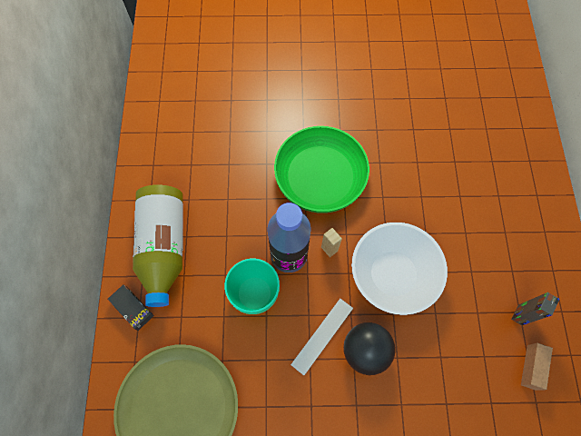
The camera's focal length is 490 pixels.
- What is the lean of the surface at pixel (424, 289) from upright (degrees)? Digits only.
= 39
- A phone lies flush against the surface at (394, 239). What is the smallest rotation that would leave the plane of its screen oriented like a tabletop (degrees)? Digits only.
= 51
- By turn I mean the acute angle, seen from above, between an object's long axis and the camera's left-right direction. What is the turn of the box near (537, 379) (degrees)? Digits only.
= 71
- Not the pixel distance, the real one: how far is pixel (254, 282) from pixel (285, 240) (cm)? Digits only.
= 13.5
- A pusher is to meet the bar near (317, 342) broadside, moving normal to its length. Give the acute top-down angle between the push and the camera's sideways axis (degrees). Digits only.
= 37
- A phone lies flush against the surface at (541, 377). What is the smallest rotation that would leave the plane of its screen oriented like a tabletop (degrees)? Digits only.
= 0
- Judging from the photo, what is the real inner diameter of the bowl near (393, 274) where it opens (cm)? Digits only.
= 12.1
